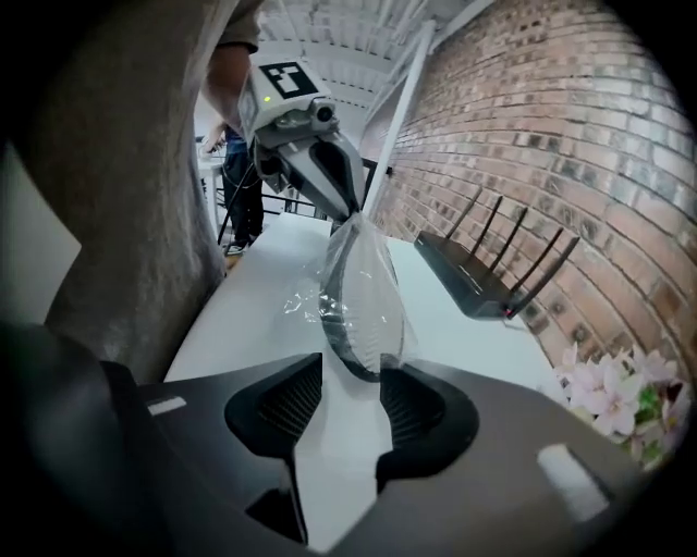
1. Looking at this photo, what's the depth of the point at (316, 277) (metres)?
0.219 m
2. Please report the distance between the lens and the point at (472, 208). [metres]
0.515 m
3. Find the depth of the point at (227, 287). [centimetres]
16.2 cm
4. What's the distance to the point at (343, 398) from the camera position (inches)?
4.5 in
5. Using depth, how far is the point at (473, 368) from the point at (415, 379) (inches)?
6.6 in
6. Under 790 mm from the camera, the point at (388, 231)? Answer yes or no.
No
